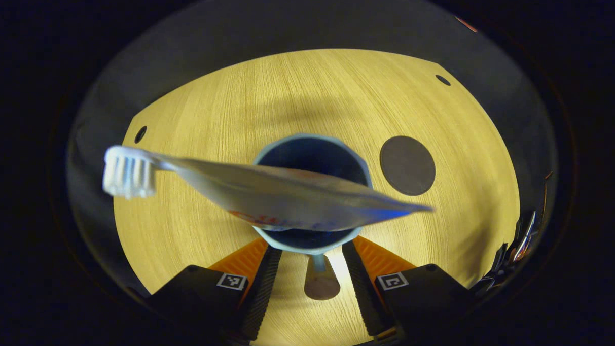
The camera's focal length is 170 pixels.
camera range to the spot at [201, 223] - 7.6 in
straight-line distance the spot at [201, 223] to the wooden desktop located at [205, 113] - 9.4 in
estimated 3D distance, the spot at [375, 127] to the spot at [334, 80] - 5.7 in
the spot at [375, 127] observed depth - 9.0 in
Euclidean the spot at [302, 115]–the spot at [189, 132] - 9.0 in
